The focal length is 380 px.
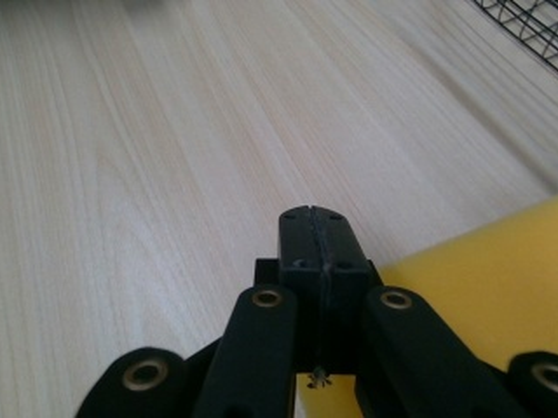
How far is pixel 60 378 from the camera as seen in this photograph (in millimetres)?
139

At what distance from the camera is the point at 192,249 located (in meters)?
0.152

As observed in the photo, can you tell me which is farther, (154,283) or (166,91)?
(166,91)

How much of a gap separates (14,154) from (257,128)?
128 millimetres

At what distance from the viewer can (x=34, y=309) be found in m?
0.153

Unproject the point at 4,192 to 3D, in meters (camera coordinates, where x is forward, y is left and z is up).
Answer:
(0.182, 0.135, 0.008)

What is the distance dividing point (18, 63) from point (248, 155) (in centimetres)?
16.7

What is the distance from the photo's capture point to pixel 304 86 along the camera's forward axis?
17.6 centimetres

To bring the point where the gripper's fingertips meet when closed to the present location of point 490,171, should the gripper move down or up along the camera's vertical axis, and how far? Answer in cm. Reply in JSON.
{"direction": "up", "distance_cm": 2.1}

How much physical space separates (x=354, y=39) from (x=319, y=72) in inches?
0.98

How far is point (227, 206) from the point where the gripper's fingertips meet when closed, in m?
0.053

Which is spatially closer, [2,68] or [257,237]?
[257,237]

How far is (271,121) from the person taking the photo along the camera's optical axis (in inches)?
6.75

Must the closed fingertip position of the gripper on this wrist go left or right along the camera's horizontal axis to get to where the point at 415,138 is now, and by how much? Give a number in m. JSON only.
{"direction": "right", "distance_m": 0.049}

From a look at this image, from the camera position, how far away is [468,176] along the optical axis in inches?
5.69

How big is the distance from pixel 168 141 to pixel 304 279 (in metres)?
0.125

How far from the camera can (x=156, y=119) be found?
184 mm

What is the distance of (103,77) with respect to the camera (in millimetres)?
203

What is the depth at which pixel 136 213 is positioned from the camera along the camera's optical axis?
0.163 m

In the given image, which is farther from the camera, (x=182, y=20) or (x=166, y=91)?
(x=182, y=20)

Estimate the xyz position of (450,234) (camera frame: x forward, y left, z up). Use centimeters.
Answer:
(13.7, -6.1, -0.9)

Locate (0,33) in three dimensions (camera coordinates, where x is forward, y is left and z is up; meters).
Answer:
(0.239, 0.180, 0.113)

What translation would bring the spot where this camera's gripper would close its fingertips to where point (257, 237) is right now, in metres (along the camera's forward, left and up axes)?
(0.037, 0.015, -0.005)

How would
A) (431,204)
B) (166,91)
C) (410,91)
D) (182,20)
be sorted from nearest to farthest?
(431,204), (410,91), (166,91), (182,20)

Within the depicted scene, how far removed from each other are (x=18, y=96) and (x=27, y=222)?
0.280 feet

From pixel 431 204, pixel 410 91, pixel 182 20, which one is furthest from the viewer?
pixel 182 20
